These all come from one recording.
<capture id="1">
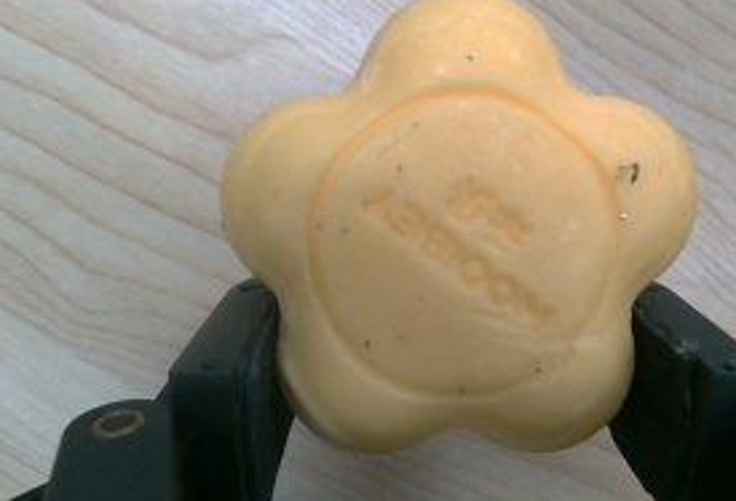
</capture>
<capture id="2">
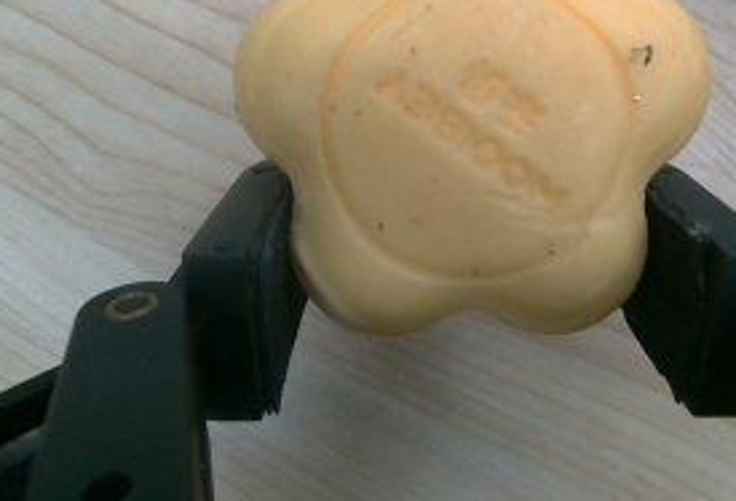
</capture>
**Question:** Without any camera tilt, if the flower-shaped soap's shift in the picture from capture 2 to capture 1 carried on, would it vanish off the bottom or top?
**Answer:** bottom

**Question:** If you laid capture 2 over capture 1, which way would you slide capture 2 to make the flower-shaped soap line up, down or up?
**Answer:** down

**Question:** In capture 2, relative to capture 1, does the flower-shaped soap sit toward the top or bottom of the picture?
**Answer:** top

